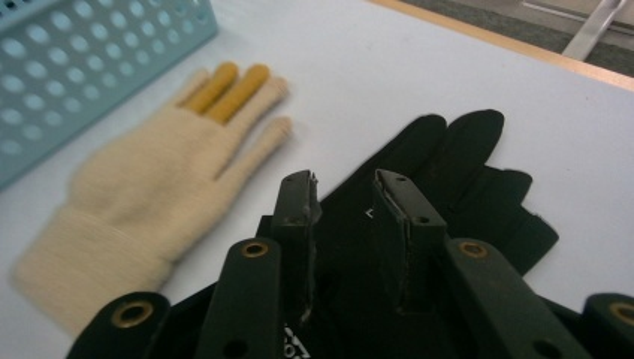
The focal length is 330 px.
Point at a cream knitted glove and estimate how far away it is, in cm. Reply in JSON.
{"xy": [154, 187], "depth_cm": 18.2}
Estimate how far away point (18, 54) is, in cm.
19.1
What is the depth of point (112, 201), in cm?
17.6
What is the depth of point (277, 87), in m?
0.23
